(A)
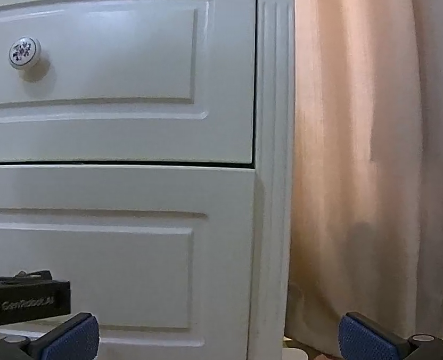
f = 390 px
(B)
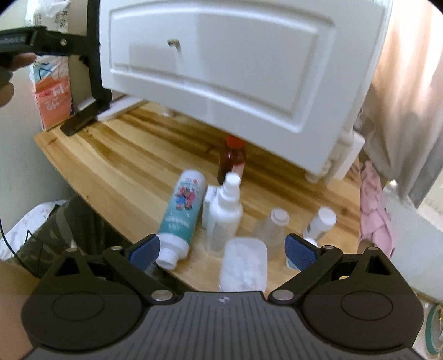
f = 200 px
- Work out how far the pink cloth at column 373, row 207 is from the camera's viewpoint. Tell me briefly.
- 540mm, roughly.
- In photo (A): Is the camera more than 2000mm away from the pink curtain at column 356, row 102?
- No.
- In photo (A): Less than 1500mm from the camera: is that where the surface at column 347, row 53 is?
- Yes.
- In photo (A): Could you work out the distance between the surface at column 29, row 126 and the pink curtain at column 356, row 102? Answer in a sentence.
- My estimate is 715mm.
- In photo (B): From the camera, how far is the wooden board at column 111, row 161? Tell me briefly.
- Somewhere near 387mm.
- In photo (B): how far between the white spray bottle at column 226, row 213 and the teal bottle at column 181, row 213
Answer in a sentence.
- It comes to 78mm.
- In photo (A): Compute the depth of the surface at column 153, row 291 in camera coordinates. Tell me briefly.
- 321mm from the camera.
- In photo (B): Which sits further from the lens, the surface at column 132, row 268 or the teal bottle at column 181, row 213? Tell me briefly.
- the teal bottle at column 181, row 213
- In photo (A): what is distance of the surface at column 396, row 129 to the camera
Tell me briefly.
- 806mm or so.
